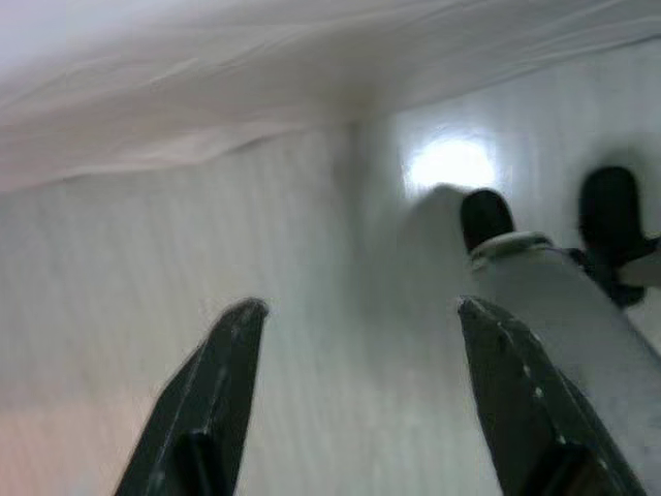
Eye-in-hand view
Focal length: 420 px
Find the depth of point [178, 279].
about 67.9 cm
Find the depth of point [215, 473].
about 7.2 cm
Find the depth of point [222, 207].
about 64.1 cm
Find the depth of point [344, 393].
about 66.3 cm
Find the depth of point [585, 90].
about 53.4 cm
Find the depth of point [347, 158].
about 59.6 cm
